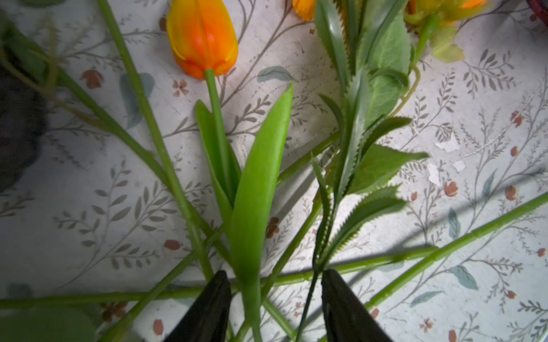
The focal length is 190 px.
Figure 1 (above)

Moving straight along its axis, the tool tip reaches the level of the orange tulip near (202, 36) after 2 in.
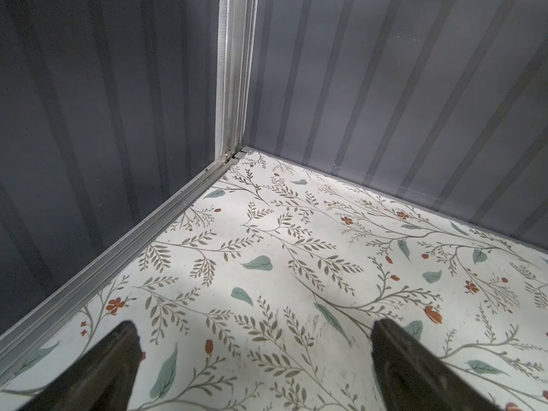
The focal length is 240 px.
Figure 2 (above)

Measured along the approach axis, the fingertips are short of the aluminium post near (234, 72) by 15 in.
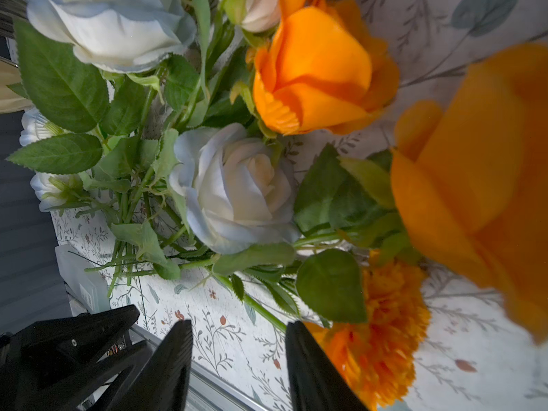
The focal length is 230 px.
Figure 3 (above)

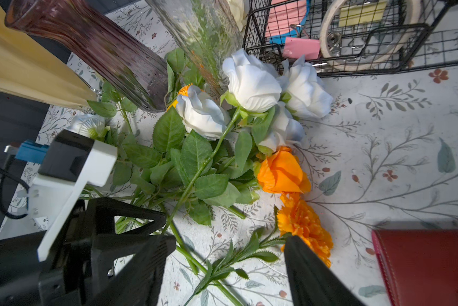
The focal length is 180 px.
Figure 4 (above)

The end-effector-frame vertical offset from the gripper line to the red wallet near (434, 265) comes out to 3 in down.
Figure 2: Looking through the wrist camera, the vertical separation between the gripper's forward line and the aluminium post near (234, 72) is 3 in up.
